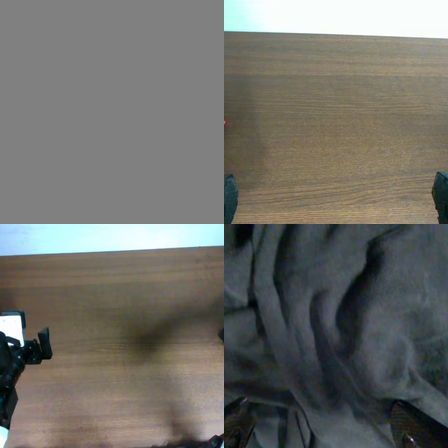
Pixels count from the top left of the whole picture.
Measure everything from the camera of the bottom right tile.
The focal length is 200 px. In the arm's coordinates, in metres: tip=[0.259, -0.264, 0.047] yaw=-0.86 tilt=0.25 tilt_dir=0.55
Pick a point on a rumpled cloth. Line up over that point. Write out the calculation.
Rumpled cloth: pixel (374, 317)
Going straight down, the gripper lands at: (320, 390)
Gap right in the picture ≈ 0.026 m
Gap up in the picture ≈ 0.042 m
Picture right, in the arm's axes = (cos(yaw), sin(yaw)) = (cos(-0.86), sin(-0.86)) = (0.652, -0.758)
Picture up, in the arm's axes = (-sin(yaw), cos(yaw)) = (0.758, 0.652)
Move = gap right * picture right + gap up * picture up = 0.026 * (0.652, -0.758) + 0.042 * (0.758, 0.652) = (0.049, 0.008) m
Goal = tip + move = (0.259, -0.264) + (0.049, 0.008) = (0.308, -0.256) m
Length of the move = sqrt(0.049^2 + 0.008^2) = 0.050 m
Lined up before moving (within 0.02 m)? 0.050 >= 0.02, so no
